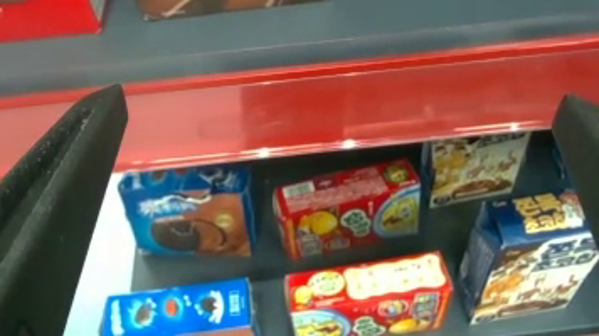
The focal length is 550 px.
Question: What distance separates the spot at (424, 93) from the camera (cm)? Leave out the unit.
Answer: 23

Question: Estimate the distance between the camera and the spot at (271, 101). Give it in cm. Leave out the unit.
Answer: 23

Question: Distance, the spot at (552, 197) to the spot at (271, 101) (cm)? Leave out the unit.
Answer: 33

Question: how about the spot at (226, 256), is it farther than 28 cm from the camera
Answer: yes

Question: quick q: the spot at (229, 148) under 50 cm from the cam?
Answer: yes

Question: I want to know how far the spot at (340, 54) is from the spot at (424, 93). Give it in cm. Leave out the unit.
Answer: 4

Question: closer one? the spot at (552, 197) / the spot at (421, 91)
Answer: spot at (421, 91)

